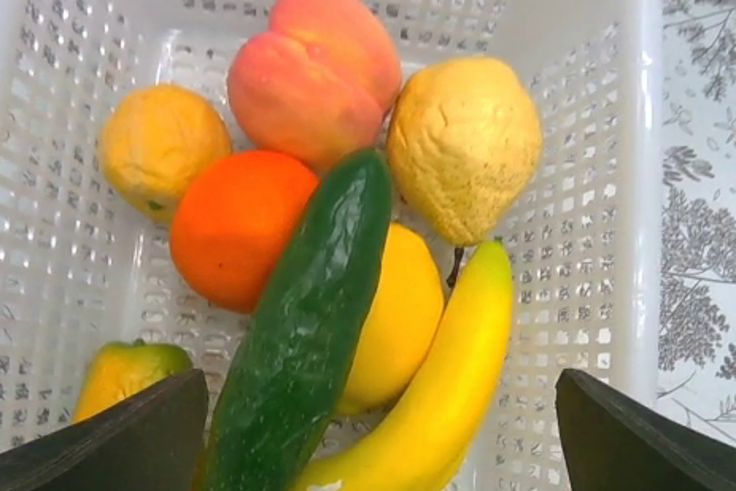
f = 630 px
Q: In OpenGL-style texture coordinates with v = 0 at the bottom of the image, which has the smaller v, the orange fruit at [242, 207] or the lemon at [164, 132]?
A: the orange fruit
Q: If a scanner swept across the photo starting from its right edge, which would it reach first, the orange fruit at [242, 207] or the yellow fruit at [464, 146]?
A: the yellow fruit
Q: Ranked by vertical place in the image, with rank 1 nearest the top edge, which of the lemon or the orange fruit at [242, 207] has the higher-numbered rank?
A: the orange fruit
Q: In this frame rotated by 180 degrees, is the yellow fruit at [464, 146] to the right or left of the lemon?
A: left
